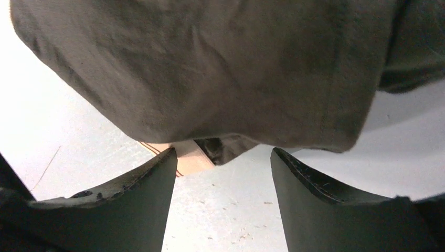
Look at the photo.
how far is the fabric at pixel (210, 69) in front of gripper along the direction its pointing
0.3 in
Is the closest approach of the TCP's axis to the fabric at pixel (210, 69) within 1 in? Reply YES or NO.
NO
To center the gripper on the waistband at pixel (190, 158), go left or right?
left
